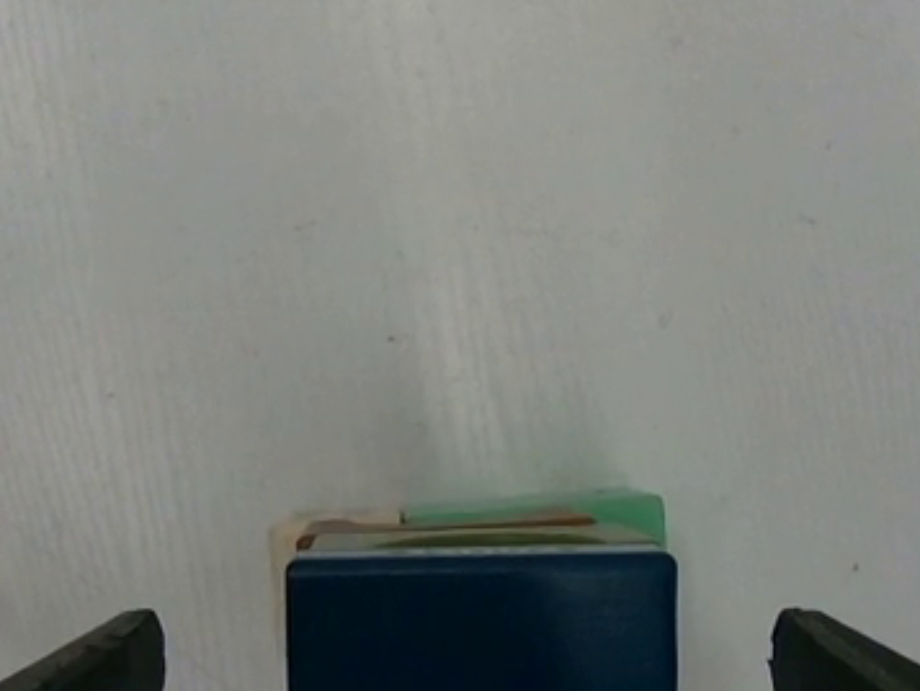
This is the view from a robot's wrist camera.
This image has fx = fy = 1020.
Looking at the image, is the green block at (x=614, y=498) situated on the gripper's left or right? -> Right.
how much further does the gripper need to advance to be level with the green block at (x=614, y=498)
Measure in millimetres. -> Looks like 75 millimetres.
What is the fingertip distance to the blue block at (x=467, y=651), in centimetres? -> Around 0.7 centimetres to the blue block at (x=467, y=651).
